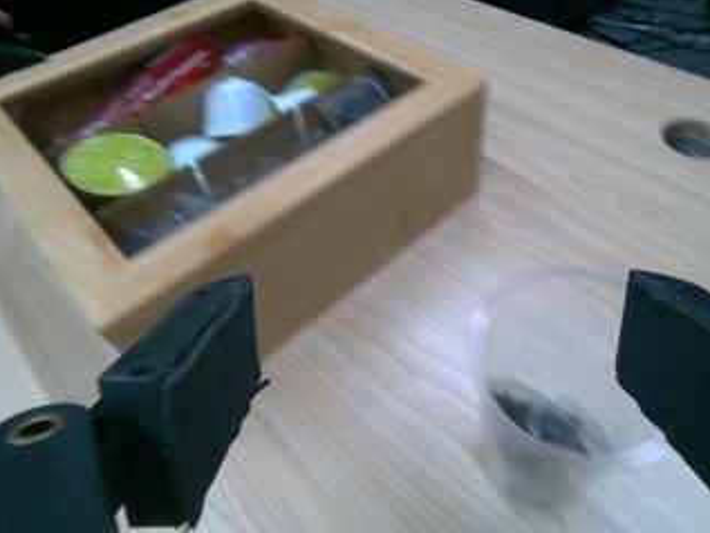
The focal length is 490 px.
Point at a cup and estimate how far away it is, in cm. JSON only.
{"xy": [238, 104], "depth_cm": 29.7}
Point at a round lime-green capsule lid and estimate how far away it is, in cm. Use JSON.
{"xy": [113, 164], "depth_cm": 26.7}
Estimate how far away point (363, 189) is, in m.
0.247
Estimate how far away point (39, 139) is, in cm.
31.9
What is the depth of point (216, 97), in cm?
30.1
